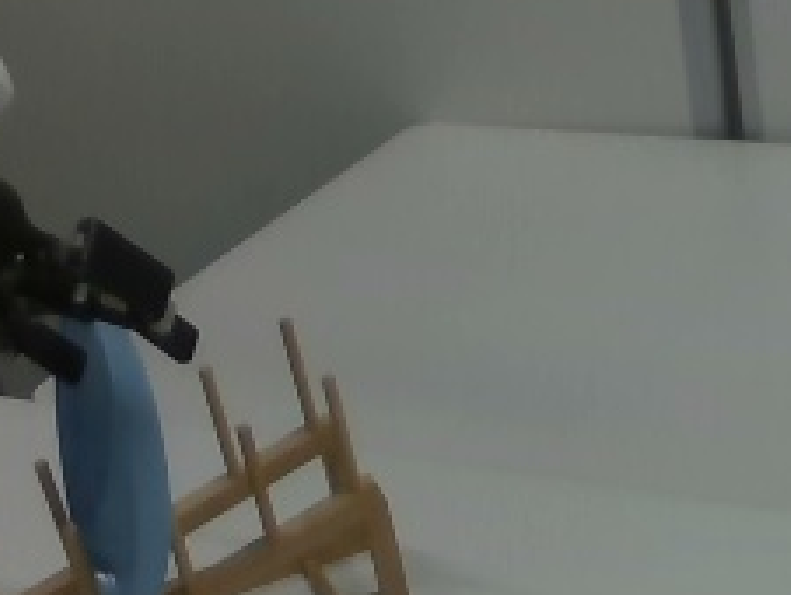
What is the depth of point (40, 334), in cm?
119.7
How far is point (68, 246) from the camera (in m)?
1.093
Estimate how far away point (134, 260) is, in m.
1.110
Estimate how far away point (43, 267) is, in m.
1.099
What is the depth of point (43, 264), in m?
1.098
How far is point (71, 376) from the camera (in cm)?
121.5
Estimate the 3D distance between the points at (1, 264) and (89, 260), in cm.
4.4
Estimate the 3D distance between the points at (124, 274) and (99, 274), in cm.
1.5
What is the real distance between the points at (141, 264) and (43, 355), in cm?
11.9
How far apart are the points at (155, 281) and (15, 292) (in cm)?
7.2
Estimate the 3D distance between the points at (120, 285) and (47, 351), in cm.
12.3
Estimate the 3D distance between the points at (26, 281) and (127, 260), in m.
0.056
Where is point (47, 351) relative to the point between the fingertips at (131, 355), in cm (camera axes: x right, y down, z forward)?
-4.8, -0.2, 0.2
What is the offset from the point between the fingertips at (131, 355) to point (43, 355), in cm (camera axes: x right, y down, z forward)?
-4.9, 0.0, -0.1
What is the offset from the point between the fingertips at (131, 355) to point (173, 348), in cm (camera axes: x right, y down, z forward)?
3.2, 0.1, -3.7
